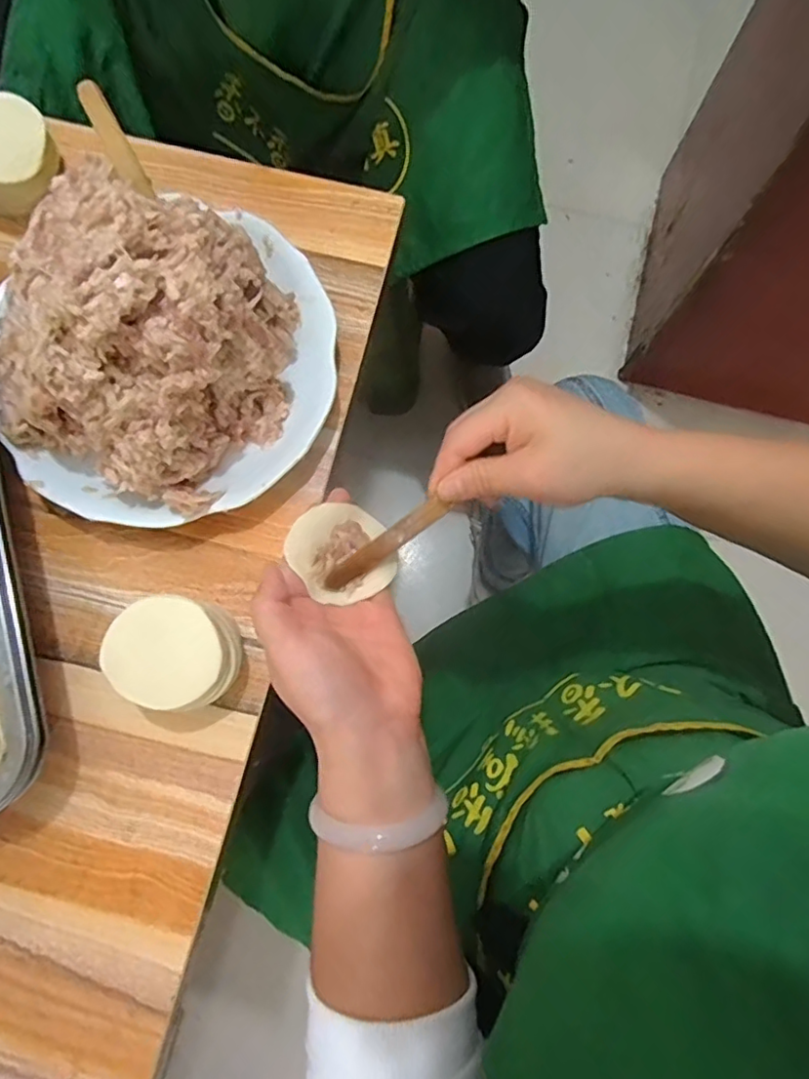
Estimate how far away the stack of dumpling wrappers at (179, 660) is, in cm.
33.4
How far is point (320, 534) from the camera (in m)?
0.324
